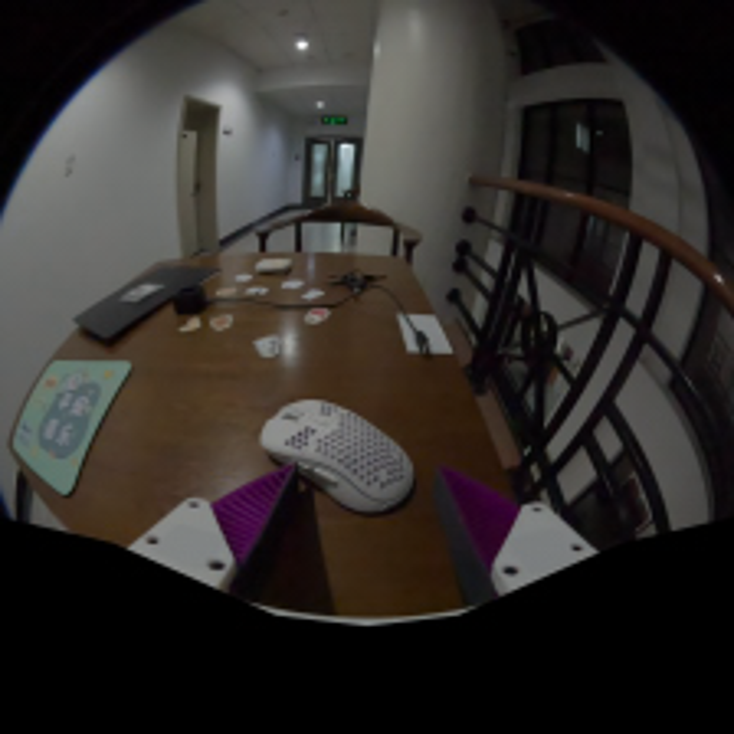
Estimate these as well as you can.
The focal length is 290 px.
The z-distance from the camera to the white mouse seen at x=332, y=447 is 185 millimetres.
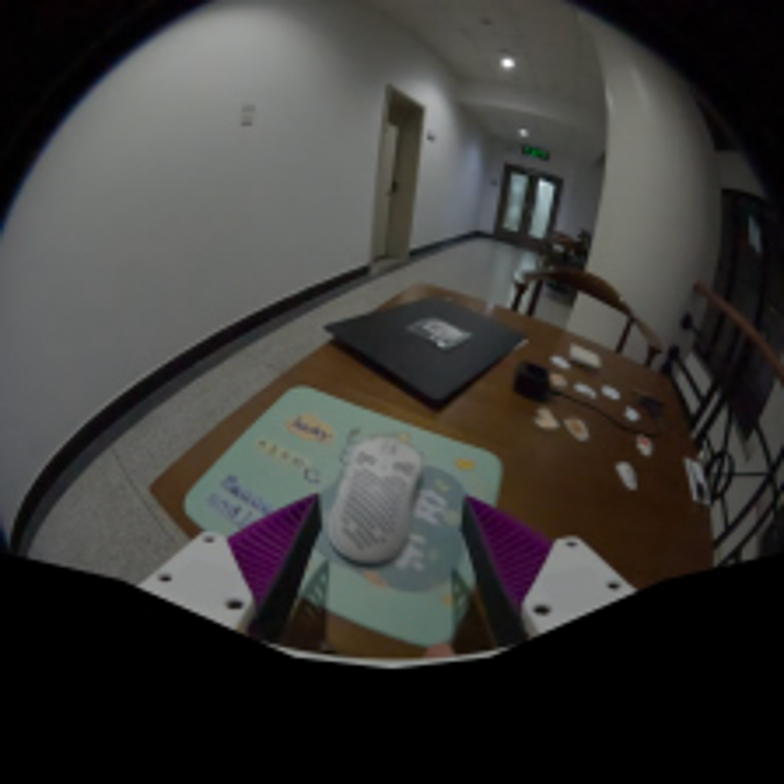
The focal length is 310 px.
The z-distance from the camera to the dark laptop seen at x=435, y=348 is 461 millimetres.
